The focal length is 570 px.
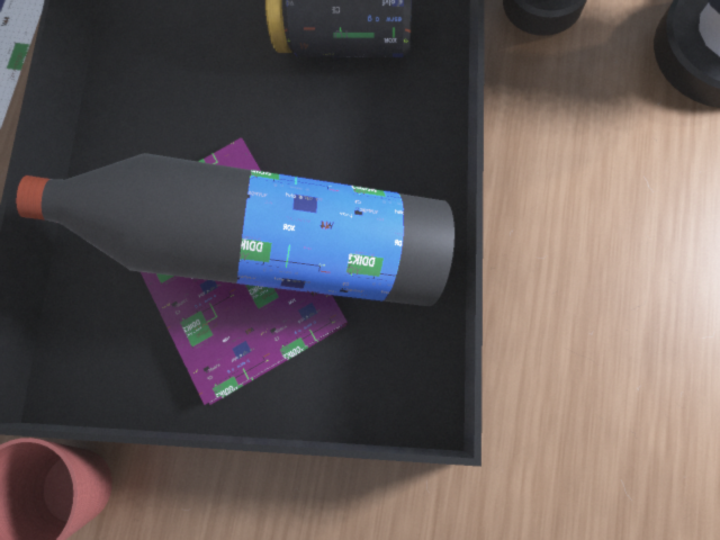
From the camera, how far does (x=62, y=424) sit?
50.2 cm

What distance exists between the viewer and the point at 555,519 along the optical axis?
45.7cm

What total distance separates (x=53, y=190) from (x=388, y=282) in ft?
0.813

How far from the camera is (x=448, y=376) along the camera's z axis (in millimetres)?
486

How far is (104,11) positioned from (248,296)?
1.176 ft

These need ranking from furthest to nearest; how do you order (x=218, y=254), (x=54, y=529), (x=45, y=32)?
(x=45, y=32) → (x=54, y=529) → (x=218, y=254)

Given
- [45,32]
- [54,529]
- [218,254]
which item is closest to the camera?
[218,254]

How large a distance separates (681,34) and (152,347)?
553 mm

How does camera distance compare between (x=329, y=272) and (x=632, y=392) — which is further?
(x=632, y=392)

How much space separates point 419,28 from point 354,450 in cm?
40.9

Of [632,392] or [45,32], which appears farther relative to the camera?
[45,32]

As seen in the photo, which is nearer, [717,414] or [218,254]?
[218,254]

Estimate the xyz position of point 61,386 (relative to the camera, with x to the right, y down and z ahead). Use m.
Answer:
(-0.268, 0.105, 0.510)

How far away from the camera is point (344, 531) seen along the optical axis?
466 millimetres

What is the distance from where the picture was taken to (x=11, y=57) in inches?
60.25

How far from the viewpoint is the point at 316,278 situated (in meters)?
0.421

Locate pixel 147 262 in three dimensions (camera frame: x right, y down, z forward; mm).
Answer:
(-150, -5, 402)

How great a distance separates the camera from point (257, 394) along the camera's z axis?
1.625 ft

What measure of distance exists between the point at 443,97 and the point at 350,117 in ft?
0.303

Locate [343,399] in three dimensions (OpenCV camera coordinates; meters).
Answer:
(-0.014, 0.112, 0.489)

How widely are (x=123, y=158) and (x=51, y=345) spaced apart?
0.191 metres

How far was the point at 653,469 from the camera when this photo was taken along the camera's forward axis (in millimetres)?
460

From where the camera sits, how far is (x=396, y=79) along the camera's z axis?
1.828 ft
